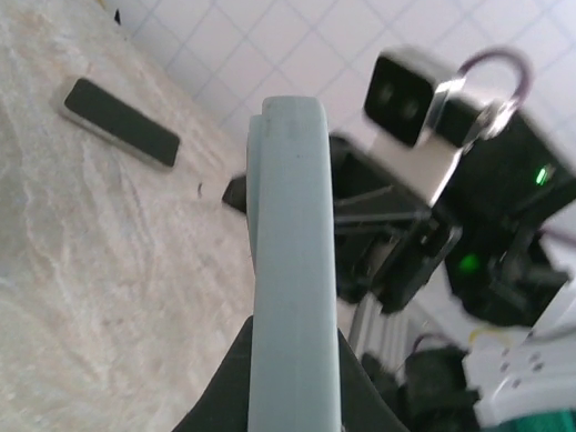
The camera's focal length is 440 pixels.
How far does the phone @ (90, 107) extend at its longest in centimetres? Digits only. 14.3
